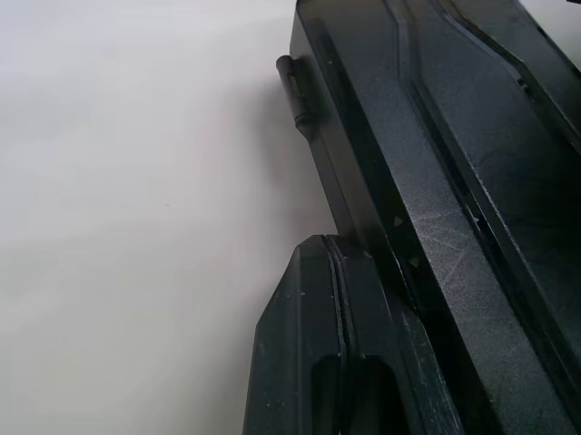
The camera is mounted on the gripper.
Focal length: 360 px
closer one (the spot at pixel (305,135), the spot at pixel (441,113)): the spot at pixel (441,113)
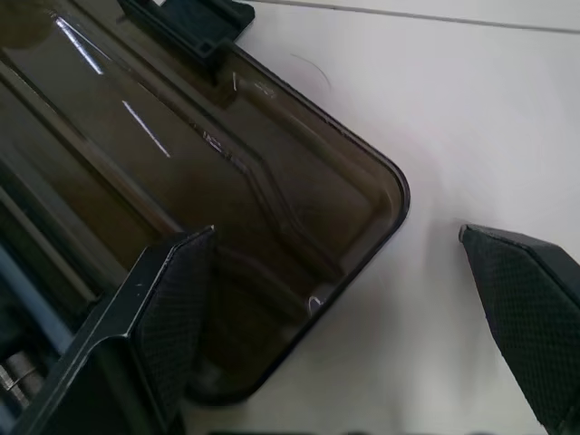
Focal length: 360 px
closer one (the spot at pixel (521,277), the spot at pixel (431,380)): the spot at pixel (521,277)
